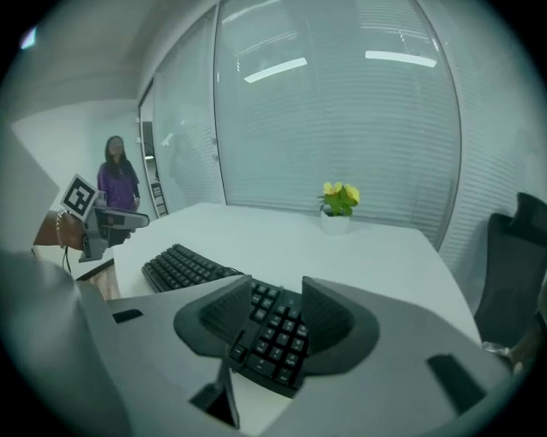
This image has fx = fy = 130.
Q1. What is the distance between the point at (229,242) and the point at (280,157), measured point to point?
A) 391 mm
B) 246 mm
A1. A)

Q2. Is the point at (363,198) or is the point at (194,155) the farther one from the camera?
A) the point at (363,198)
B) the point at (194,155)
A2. B)

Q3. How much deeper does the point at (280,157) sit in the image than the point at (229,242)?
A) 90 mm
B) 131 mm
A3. B)

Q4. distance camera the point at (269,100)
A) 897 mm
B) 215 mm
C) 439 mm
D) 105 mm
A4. C)

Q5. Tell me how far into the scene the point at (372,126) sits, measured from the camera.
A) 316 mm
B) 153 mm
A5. A)

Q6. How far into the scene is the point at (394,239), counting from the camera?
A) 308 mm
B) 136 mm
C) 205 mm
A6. A)

